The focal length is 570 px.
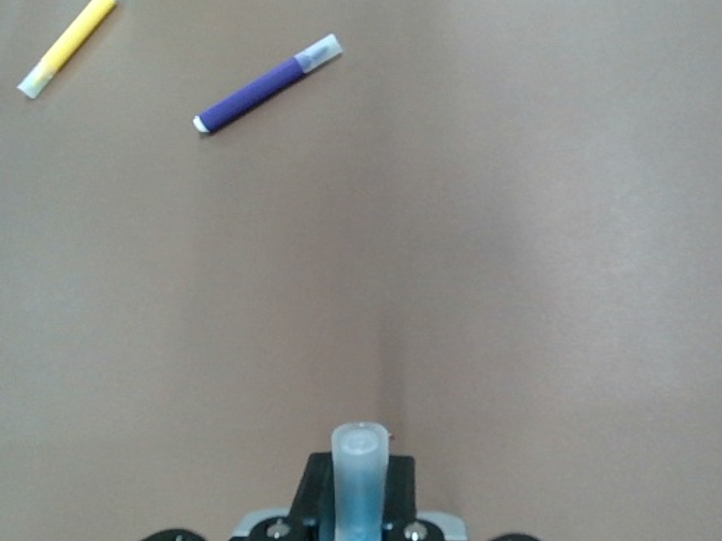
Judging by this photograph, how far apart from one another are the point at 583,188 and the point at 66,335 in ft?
1.257

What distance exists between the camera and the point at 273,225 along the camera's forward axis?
413mm

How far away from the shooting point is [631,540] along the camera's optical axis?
0.261 m

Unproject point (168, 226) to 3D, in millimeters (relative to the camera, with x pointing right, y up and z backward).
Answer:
(-147, 34, -448)

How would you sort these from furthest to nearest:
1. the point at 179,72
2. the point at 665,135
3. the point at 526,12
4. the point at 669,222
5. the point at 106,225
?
the point at 179,72 > the point at 106,225 > the point at 526,12 > the point at 665,135 > the point at 669,222

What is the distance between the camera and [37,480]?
1.298 feet

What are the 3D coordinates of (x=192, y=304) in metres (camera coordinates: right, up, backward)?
(-0.118, -0.024, -0.410)

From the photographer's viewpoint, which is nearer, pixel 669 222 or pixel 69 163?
pixel 669 222

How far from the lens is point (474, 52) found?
0.415 meters

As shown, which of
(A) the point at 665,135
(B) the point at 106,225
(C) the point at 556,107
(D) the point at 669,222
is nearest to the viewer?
(D) the point at 669,222

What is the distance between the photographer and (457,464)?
0.997 ft

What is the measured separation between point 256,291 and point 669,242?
0.263 metres

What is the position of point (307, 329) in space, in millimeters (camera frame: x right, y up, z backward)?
(-34, -38, -370)

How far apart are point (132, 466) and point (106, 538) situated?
4.4cm

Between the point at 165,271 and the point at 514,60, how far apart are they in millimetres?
296

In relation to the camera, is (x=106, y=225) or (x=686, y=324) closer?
(x=686, y=324)

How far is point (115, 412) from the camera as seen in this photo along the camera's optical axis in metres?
0.396

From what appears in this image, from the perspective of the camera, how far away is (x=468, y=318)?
13.18 inches

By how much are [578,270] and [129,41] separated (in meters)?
0.476

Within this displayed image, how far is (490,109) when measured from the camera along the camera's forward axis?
1.278 feet

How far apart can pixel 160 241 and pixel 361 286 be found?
0.572 feet

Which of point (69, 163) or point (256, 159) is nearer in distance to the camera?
point (256, 159)

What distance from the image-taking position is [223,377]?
1.237 feet
